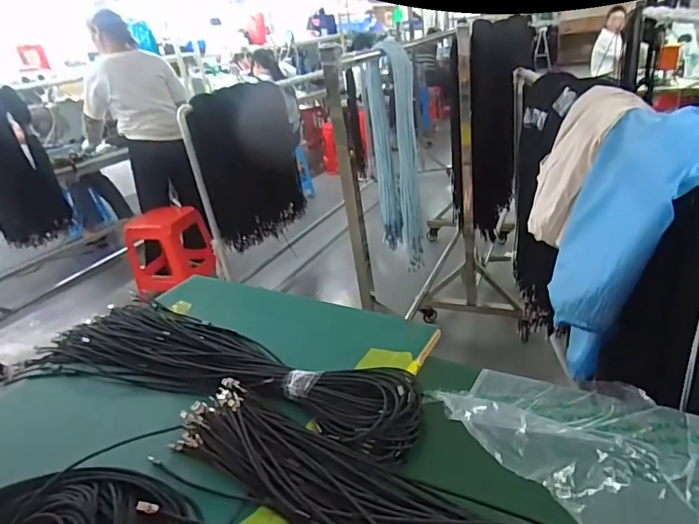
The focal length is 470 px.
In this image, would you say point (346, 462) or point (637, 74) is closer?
point (346, 462)

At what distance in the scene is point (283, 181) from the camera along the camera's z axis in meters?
2.596

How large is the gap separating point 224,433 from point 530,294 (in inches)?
41.15

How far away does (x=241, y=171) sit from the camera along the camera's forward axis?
237.3 cm

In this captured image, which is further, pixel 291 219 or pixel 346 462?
pixel 291 219

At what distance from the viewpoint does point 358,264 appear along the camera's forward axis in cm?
143.2

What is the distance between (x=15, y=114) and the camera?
7.932ft

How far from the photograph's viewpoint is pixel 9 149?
2411 mm

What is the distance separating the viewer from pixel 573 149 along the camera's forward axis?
39.81 inches

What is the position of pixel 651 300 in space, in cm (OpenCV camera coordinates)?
(53.4, 6.7, 79.2)

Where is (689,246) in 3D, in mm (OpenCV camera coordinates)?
(514, -23, 672)

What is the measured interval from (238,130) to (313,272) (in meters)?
0.880

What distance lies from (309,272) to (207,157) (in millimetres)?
853

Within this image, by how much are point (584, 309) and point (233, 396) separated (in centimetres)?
62.2

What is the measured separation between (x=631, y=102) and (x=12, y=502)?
1215mm

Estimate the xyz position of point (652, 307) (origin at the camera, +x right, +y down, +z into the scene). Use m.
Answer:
(0.533, 0.081, 0.788)

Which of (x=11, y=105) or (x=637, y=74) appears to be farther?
(x=11, y=105)

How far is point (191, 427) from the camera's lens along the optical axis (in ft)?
2.108

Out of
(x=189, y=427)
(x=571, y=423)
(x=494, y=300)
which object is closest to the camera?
(x=571, y=423)

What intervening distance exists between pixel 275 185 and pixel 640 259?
206.8 cm

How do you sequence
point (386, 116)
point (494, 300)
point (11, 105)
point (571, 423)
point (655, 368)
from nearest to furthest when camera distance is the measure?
1. point (571, 423)
2. point (655, 368)
3. point (386, 116)
4. point (494, 300)
5. point (11, 105)

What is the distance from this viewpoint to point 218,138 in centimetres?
223.7

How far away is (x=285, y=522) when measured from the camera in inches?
20.42
